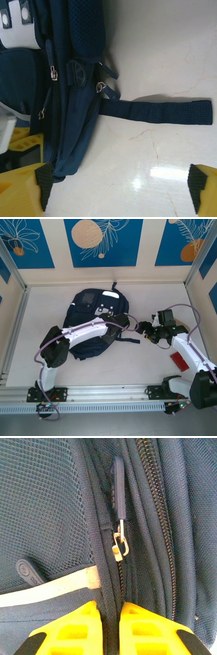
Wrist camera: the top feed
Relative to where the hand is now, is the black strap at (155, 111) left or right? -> Right.
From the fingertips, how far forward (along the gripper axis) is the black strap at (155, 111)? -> 11.5 centimetres.
